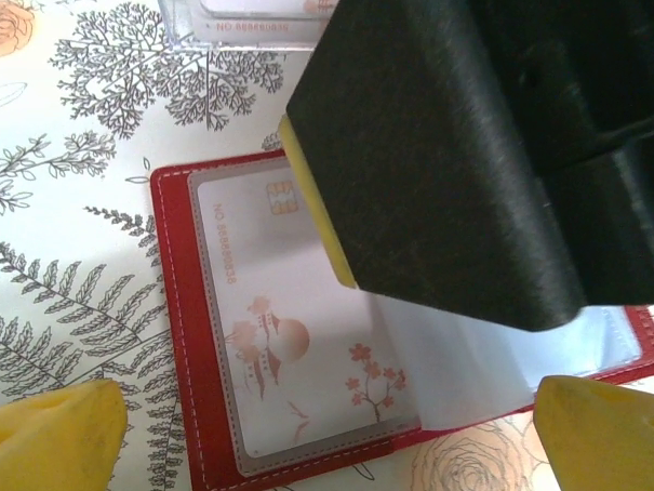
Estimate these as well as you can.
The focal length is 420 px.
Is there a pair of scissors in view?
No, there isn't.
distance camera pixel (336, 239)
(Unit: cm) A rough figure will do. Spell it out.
Eight centimetres
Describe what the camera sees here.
A red holder with pale stitching lies open on a white surface printed with ferns, branches and flowers, and a pale card with pink artwork sits in its clear pocket. A black block-shaped part with a yellow edge reaches in over the holder from the upper right, and part of another card in a clear case shows at the top. Yellow fingertips are visible at the lower left and lower right.
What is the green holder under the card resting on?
The holder is red, not green, and it rests on a white surface with a plant and flower print.
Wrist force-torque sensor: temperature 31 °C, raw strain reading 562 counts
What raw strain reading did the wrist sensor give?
562 counts
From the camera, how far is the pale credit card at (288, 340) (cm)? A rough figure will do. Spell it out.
Thirteen centimetres
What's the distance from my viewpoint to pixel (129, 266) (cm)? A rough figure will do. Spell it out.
Fourteen centimetres
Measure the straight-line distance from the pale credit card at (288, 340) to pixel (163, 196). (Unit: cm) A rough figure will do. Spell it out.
Six centimetres
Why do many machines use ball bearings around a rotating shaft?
They cut friction by letting the shaft roll on balls instead of sliding against its support.
